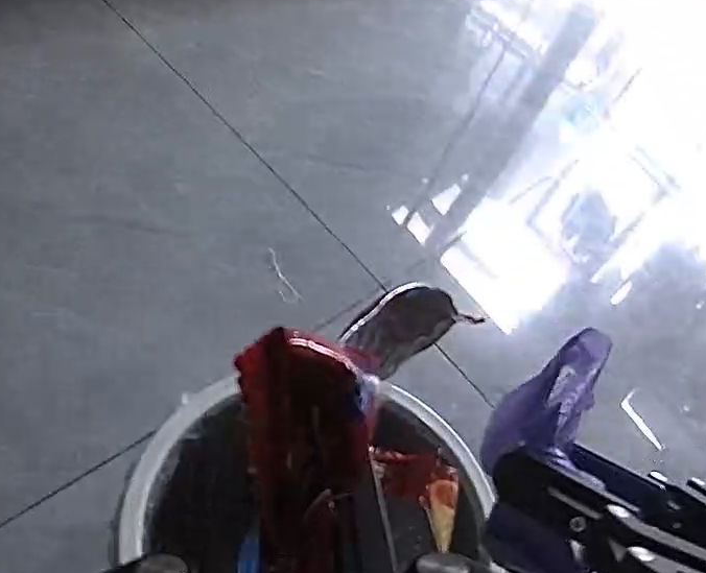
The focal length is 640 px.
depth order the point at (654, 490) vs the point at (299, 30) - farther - the point at (299, 30)
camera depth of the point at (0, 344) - 0.619 m
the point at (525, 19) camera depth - 1.532 m
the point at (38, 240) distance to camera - 0.709 m
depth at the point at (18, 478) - 0.551 m
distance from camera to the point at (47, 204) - 0.741 m
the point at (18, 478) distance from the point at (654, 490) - 0.570 m
